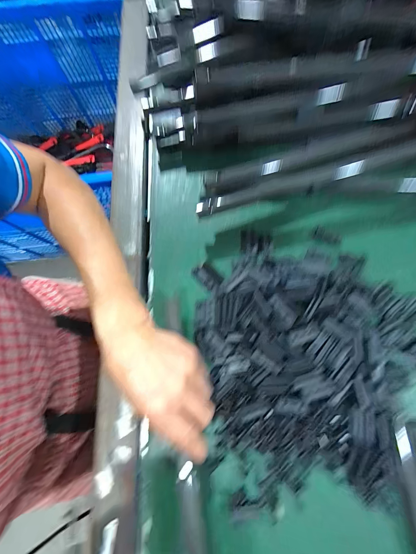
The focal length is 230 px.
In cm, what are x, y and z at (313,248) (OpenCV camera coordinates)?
(14.1, -3.8, 31.3)

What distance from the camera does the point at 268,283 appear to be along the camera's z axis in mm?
295

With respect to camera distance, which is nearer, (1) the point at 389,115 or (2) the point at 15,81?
(1) the point at 389,115

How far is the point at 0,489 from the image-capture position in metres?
0.21

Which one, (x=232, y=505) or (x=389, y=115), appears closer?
(x=232, y=505)

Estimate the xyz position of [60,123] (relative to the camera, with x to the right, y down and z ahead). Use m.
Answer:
(-0.710, -0.737, 1.127)

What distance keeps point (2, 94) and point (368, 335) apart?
1539mm

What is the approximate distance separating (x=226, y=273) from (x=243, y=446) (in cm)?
20.5

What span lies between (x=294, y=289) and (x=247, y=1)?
34.2cm

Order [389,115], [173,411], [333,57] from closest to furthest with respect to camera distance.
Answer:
[173,411], [333,57], [389,115]

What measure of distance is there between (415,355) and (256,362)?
0.641 ft

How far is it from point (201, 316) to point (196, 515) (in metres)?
0.21

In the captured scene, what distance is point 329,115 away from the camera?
0.30m

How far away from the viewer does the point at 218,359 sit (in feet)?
0.93

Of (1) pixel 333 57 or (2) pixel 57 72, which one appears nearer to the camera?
(1) pixel 333 57

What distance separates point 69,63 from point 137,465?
1.30 metres

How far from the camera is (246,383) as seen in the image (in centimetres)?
27.6

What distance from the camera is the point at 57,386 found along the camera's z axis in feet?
1.09

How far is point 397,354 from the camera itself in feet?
0.93

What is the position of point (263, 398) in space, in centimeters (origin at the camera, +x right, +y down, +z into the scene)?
(6.3, 13.9, 26.7)

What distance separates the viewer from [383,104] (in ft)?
1.00

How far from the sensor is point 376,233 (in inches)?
12.81

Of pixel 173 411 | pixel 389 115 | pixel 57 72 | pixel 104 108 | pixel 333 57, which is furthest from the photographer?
pixel 104 108
